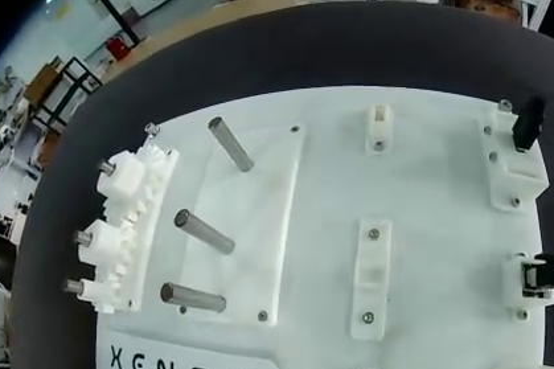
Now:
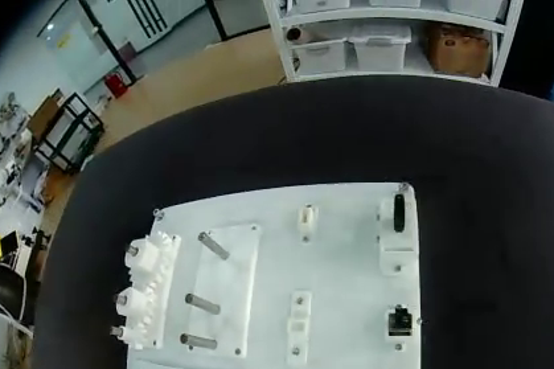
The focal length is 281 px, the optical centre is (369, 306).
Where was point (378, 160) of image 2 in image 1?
[462, 78]
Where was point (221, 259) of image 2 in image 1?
[240, 171]
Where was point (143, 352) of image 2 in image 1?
[115, 318]
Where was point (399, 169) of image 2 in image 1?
[489, 92]
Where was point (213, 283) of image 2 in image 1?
[225, 207]
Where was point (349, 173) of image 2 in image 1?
[427, 84]
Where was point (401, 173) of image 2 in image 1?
[492, 97]
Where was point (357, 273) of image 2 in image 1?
[460, 202]
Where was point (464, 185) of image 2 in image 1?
out of view
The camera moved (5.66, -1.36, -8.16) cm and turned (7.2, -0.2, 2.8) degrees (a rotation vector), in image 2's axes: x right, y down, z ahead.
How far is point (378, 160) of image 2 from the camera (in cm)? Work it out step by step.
Same point in image 1: (462, 78)
Lens distortion: too large to triangulate
Estimated depth: about 26.2 cm
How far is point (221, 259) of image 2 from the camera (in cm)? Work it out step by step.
Same point in image 1: (240, 171)
Lens distortion: too large to triangulate
Estimated depth: about 22.8 cm
